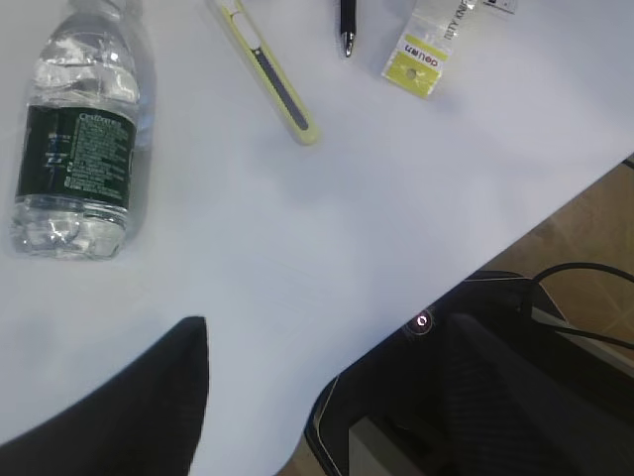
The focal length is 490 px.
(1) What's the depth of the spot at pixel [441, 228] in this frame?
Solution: It's about 34.0 centimeters away.
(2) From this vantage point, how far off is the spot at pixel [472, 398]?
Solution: I'd estimate 10.1 centimeters.
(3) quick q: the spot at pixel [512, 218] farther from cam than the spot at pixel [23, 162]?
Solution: Yes.
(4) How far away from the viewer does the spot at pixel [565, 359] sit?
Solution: Its depth is about 63.8 centimeters.
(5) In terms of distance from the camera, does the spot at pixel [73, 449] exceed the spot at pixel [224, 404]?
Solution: No.
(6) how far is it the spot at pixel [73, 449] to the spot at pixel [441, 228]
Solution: ~29.9 centimeters
